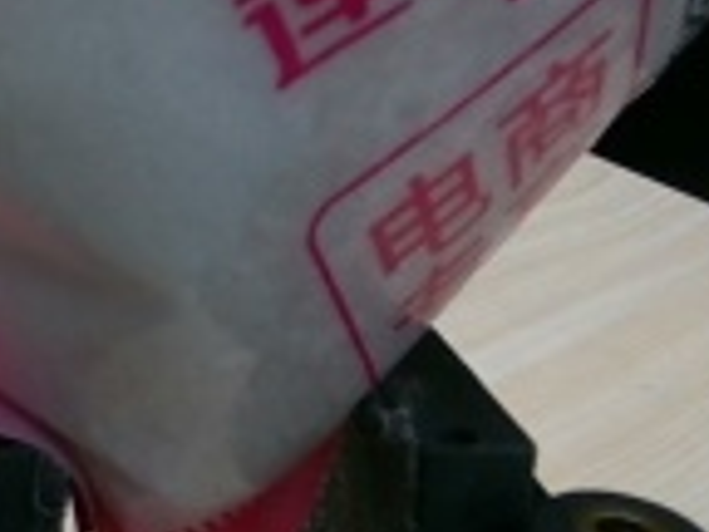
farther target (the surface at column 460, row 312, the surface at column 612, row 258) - The surface at column 612, row 258
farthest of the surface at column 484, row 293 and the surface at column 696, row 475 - The surface at column 484, row 293
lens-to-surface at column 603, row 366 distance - 24.9 centimeters
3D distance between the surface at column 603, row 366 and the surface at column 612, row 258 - 5.2 centimeters
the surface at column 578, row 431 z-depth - 22.7 centimeters
